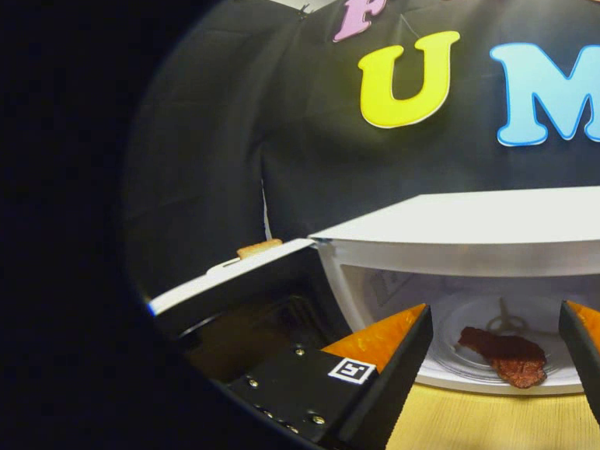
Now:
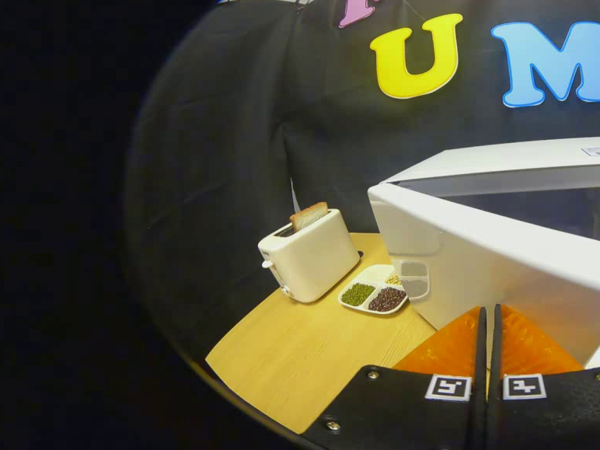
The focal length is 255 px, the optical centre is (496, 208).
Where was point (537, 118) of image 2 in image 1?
[538, 160]
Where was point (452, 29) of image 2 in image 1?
[447, 49]
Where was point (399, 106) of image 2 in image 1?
[380, 135]
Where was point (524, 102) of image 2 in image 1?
[523, 140]
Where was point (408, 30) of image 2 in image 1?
[400, 48]
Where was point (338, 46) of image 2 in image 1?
[327, 62]
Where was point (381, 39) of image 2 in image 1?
[370, 57]
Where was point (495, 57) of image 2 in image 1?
[492, 83]
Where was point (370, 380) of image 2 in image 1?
on the gripper
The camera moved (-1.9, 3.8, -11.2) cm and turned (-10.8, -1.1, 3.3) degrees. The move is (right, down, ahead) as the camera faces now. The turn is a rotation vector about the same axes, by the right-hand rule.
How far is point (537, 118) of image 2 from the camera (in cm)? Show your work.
Match in image 1: (538, 160)
Lens distortion: too large to triangulate
Depth ~ 63.4 cm
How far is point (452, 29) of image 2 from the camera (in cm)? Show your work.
Match in image 1: (447, 49)
Lens distortion: too large to triangulate
Depth ~ 55.3 cm
